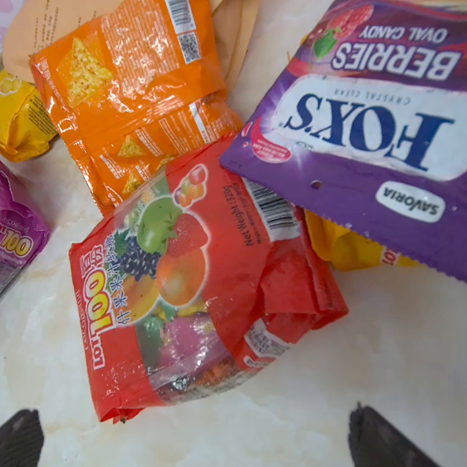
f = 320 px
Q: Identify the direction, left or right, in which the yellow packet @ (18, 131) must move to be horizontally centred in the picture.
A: Right
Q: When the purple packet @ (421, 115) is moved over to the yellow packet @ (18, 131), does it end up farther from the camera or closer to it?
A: Farther
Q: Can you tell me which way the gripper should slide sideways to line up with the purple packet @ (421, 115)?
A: Right
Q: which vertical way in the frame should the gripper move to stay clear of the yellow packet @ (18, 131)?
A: Down
